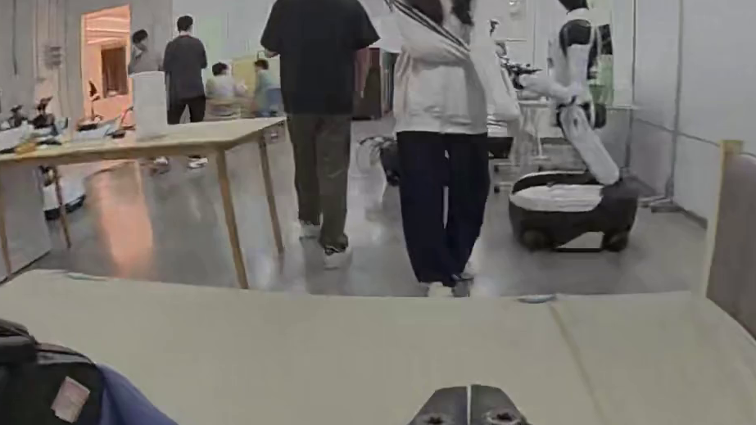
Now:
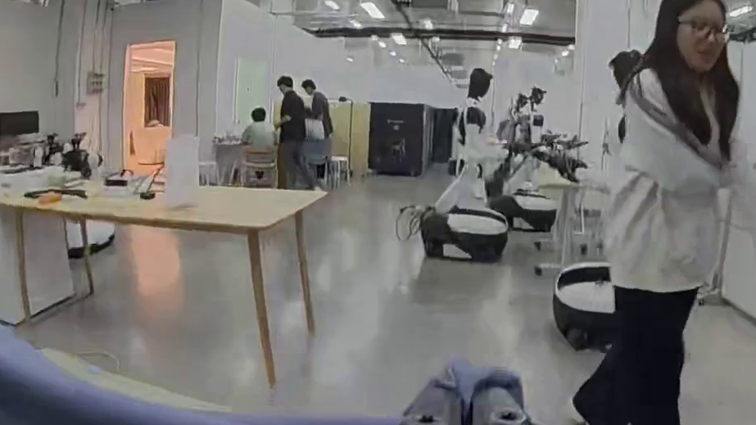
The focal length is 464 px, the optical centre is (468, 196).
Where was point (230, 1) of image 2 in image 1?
out of view
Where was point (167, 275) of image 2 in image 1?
[140, 228]
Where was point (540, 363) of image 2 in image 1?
[500, 267]
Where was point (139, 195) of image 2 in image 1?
[110, 135]
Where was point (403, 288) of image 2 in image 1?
[367, 213]
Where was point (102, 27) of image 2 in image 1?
[56, 0]
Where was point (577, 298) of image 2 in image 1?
[530, 200]
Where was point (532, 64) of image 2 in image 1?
[485, 3]
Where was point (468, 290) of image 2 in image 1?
hidden
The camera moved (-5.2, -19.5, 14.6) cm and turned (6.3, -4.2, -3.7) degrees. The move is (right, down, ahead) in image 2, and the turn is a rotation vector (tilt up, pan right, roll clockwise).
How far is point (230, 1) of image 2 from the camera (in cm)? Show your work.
In image 1: out of view, so can't triangulate
Estimated depth ≈ 620.1 cm
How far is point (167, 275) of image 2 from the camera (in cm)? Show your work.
In image 1: (140, 228)
Lens distortion: too large to triangulate
Estimated depth ≈ 298.4 cm
